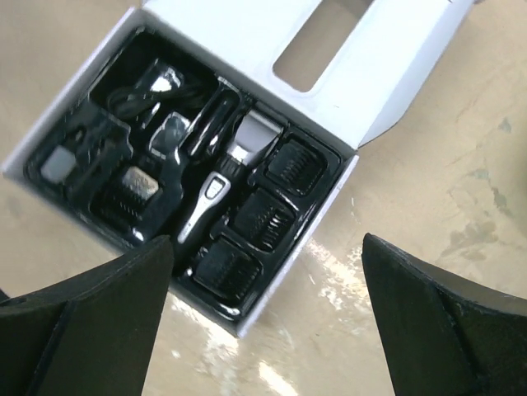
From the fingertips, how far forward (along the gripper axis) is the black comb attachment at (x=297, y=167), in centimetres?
15.2 cm forward.
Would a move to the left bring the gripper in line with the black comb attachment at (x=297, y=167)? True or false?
False.
